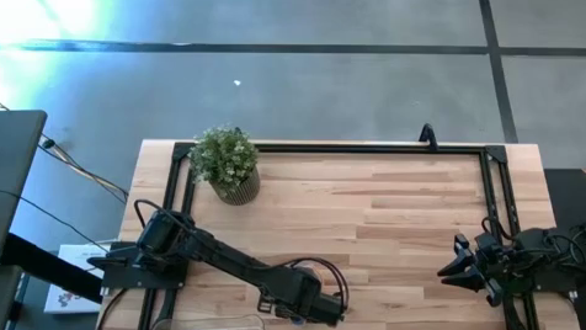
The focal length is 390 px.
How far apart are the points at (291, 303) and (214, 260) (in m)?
0.157
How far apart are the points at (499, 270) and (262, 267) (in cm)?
49.8
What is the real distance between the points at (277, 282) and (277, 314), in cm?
22.5
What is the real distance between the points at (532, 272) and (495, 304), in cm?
17.8
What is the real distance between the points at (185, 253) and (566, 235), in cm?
79.1
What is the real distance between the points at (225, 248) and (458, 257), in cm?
50.0
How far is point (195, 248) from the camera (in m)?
0.656
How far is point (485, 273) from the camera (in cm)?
82.0
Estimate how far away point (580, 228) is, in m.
0.872
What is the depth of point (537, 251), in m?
0.764
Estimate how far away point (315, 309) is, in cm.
77.1
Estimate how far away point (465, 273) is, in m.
0.831
